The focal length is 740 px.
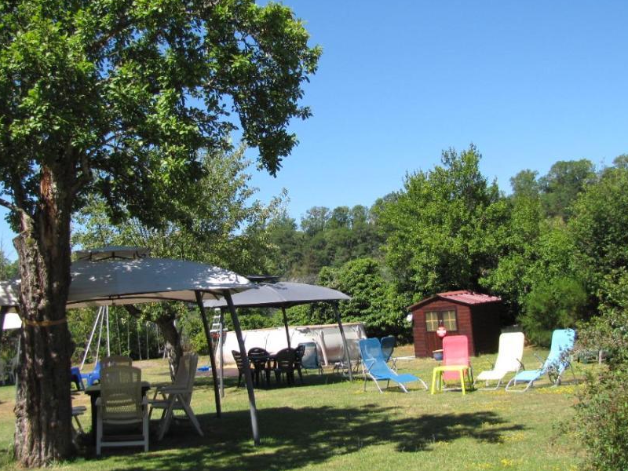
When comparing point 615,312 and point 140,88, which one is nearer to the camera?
point 615,312

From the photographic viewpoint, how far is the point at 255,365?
1874cm

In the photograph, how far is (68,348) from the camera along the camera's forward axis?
29.8 feet

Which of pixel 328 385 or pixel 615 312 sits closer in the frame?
pixel 615 312

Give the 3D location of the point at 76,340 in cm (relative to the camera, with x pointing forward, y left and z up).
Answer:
(2985, 972, -429)

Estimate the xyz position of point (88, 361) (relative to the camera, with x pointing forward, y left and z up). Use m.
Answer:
(29.80, 9.24, -5.16)

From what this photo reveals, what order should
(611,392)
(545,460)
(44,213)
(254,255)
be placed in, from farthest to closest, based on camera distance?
(254,255) > (44,213) > (545,460) > (611,392)

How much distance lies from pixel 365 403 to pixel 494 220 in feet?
64.1

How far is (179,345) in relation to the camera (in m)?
20.9

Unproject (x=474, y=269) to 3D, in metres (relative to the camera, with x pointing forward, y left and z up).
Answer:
(30.75, -6.68, -1.43)

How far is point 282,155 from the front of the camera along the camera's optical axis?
9.47 meters

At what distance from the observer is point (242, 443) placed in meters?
9.84

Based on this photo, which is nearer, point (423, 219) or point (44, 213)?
point (44, 213)

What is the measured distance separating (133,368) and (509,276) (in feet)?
68.9

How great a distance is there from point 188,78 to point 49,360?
3.77 meters

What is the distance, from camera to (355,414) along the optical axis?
39.2ft

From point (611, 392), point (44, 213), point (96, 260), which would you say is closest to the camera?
point (611, 392)

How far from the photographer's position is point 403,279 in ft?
108

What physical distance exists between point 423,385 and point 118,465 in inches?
332

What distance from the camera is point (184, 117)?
9002 mm

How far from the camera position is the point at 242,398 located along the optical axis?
16217 mm

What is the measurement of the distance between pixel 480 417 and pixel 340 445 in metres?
2.52

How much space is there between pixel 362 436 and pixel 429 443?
1.25m
